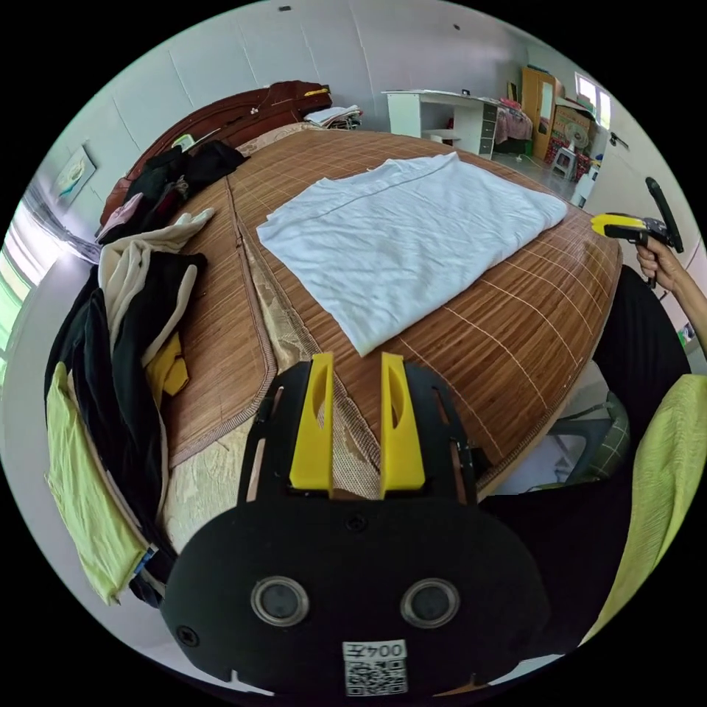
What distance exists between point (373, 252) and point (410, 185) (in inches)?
12.36

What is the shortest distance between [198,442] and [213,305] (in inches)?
10.88

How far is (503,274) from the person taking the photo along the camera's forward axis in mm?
254

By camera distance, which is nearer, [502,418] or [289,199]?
[502,418]

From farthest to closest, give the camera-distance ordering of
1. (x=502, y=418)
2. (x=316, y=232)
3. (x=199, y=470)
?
(x=316, y=232) > (x=199, y=470) > (x=502, y=418)

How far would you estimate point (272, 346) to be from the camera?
295 mm

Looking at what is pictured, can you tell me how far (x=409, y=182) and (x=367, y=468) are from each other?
0.649 metres

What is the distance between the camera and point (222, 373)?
29.6cm

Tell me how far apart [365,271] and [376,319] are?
0.102 m

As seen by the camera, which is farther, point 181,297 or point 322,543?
point 181,297

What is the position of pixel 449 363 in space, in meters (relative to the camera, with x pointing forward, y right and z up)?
(0.214, 0.102, -0.004)

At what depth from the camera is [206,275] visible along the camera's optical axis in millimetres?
426

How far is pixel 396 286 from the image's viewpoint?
27.9 centimetres

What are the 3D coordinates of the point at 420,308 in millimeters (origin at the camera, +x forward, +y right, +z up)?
(251, 80, 65)

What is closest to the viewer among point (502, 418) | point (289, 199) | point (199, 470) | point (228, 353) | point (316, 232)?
point (502, 418)

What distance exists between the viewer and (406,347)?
232mm

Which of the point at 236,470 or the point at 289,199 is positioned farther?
the point at 289,199

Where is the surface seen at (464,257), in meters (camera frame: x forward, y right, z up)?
(0.287, 0.175, 0.166)

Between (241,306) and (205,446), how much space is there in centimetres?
25.0

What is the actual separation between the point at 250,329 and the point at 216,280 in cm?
22.0

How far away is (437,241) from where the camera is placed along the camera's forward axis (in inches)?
12.48

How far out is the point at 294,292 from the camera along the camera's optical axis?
333 mm

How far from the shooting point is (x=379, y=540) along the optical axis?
0.136 ft
